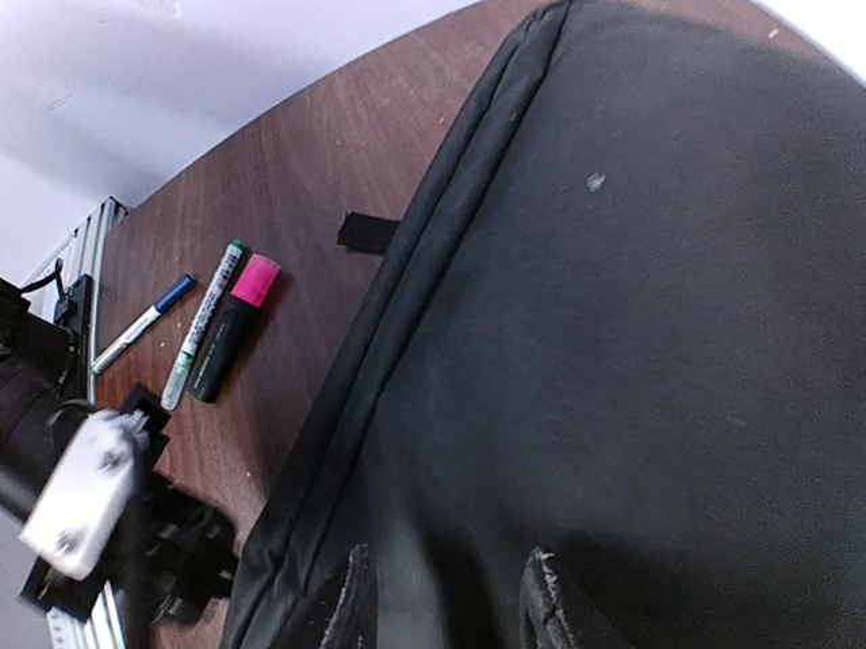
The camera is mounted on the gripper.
If the gripper was sweeping leftward in the camera view to line up with the blue cap near [184, 284] and stopped now, which describes its error, overshot or stopped short? Answer: Stopped short.
Would the blue cap near [184, 284] have to move leftward in the picture to reach its centre? Answer: No.
